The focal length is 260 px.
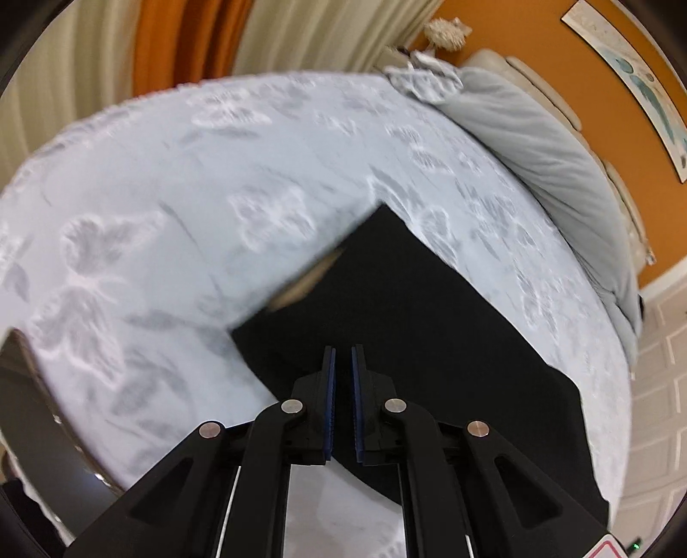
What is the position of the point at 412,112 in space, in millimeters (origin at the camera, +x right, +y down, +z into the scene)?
(147, -385, 476)

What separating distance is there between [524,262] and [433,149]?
0.835 ft

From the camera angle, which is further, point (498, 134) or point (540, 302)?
point (498, 134)

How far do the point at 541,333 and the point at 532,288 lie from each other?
81 millimetres

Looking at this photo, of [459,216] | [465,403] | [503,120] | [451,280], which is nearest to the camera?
[465,403]

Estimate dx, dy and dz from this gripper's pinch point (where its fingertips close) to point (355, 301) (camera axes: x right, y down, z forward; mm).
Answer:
(8, -26, 56)

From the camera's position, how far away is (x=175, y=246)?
155 millimetres

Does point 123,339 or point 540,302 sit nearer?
point 123,339

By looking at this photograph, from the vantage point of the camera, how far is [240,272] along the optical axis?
0.554 ft

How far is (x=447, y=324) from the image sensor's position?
0.665ft

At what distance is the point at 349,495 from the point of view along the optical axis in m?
0.133

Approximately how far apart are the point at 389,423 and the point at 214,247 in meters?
0.158

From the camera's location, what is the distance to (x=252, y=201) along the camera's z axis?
198mm

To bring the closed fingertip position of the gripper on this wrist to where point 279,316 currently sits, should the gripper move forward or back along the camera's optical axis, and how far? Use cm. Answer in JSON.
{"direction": "forward", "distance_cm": 2.9}

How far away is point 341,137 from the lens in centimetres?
29.8

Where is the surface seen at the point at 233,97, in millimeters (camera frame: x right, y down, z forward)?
(-144, -247, 256)

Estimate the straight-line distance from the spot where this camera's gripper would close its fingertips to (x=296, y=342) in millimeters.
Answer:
40

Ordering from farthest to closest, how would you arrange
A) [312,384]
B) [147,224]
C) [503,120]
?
[503,120], [147,224], [312,384]

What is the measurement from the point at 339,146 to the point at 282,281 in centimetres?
19.8

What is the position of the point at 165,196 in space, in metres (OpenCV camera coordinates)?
(-0.141, -0.072, 0.166)

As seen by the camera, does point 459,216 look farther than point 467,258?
Yes

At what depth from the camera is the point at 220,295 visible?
15.7 cm

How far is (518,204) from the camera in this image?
525mm

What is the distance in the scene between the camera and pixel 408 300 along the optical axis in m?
0.197

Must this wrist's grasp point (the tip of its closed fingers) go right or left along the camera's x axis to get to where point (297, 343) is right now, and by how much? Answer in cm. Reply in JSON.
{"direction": "left", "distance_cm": 2.9}

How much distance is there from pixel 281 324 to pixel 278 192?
0.394 ft

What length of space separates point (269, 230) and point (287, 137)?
13.8 cm
